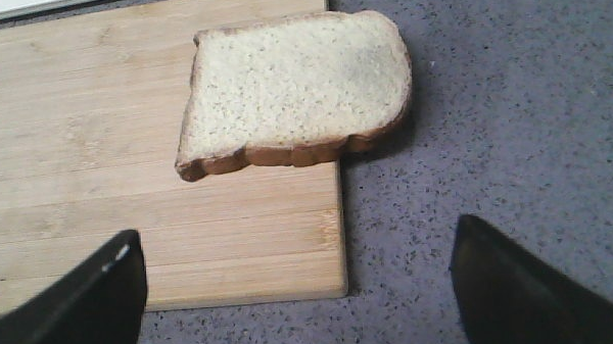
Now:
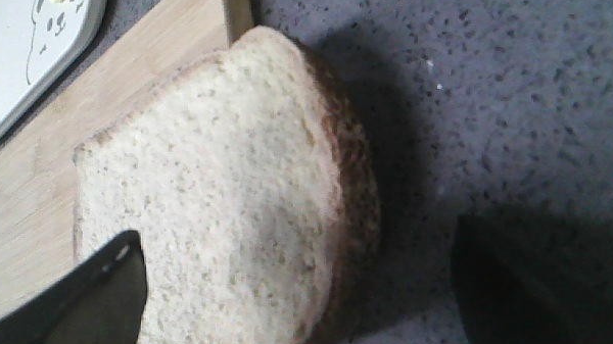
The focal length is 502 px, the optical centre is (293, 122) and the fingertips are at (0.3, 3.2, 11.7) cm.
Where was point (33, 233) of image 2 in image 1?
[90, 80]
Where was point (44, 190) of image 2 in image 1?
[113, 56]
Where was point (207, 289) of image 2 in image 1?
[319, 107]
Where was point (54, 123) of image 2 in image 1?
[134, 19]
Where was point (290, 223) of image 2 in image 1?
[379, 87]
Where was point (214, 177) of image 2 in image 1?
[329, 63]
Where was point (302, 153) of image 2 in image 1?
[391, 63]
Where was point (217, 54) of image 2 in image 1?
[341, 14]
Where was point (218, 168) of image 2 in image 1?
[333, 60]
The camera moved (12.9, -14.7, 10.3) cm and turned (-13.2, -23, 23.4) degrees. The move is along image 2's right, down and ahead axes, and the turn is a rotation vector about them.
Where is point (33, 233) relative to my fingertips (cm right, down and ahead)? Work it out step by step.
Match in image 1: (90, 80)
Lens distortion: small
Without the rotation = (90, 80) rotated by (13.2, 23, -23.4) degrees = (272, 11)
Disparity in x = 272 - 33 = 239 px
Pixels from centre = 272 - 293 = -21 px
Depth = (focal length * move right - pixels from centre * move ahead) / disparity = (502 * 12.9 - (-21) * 10.3) / 239 = (6475.8 - (-216.3)) / 239 = 6692.1 / 239 = 28.0 cm
Right of the camera ≈ -14.3 cm
Down from the camera ≈ 6.1 cm
From the fingertips = (right, down, depth) - fingertips = (-14.3, 6.1, 28.0) - (0.3, 3.2, 11.7) = (-14.6, 2.9, 16.3) cm
Between the fingers? no
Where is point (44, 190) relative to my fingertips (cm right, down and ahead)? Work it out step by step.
Match in image 1: (113, 56)
Lens distortion: small
Without the rotation = (113, 56) rotated by (13.2, 23, -23.4) degrees = (280, -20)
Disparity in x = 280 - 44 = 236 px
Pixels from centre = 280 - 293 = -13 px
Depth = (focal length * move right - pixels from centre * move ahead) / disparity = (502 * 12.9 - (-13) * 10.3) / 236 = (6475.8 - (-133.9)) / 236 = 6609.7 / 236 = 28.0 cm
Right of the camera ≈ -13.7 cm
Down from the camera ≈ 3.7 cm
From the fingertips = (right, down, depth) - fingertips = (-13.7, 3.7, 28.0) - (0.3, 3.2, 11.7) = (-14.0, 0.5, 16.3) cm
Between the fingers? no
